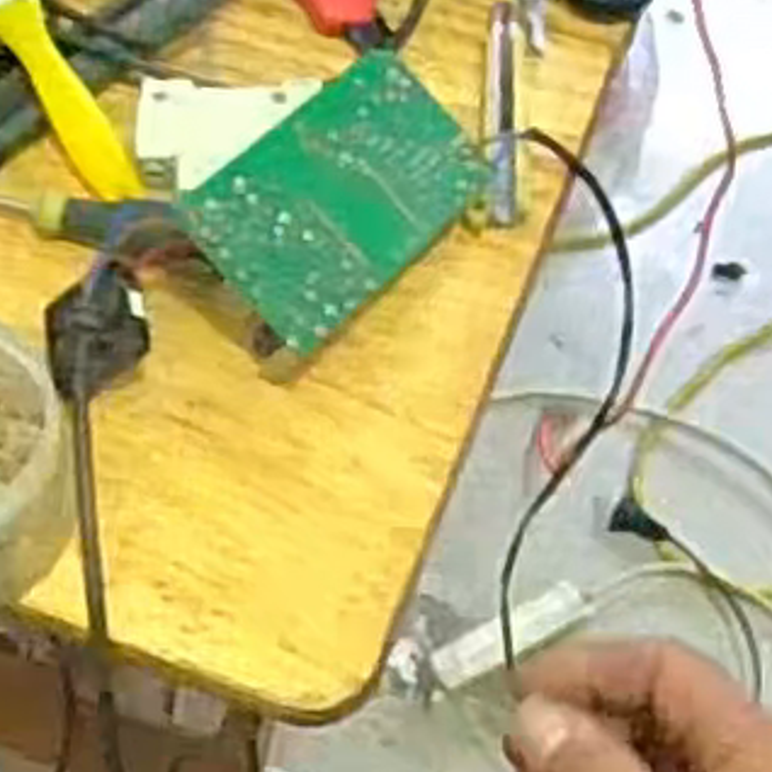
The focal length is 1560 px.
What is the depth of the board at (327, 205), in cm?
59.0
